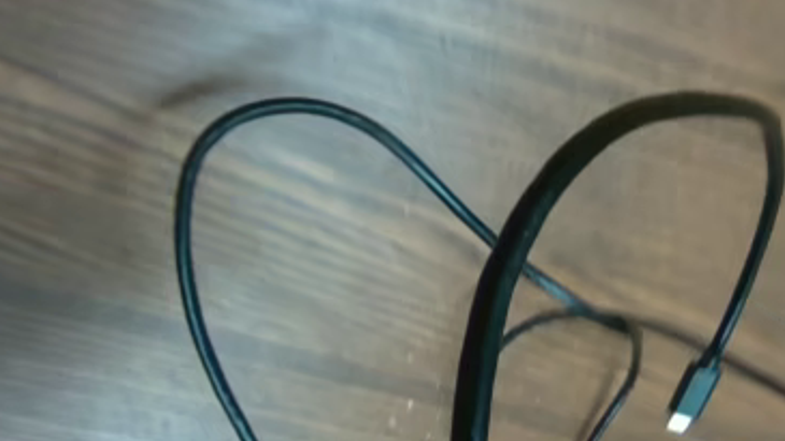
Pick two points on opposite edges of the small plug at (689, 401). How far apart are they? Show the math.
Real span ≈ 4.0 cm
Opposite edges: (675, 430), (707, 365)
Apparent span = sqrt((707 - 675)^2 + (430 - 365)^2) = 72 px
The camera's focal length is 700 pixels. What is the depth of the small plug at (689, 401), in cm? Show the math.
Distance from the camera = focal length * real span / apparent span = 700 * 4.0 / 72 = 38.9 cm
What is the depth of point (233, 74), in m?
0.244
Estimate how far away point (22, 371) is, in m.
0.246
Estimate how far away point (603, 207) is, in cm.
31.9
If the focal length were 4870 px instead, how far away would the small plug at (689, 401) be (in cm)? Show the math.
Distance from the camera = focal length * real span / apparent span = 4870 * 4.0 / 72 = 270.6 cm
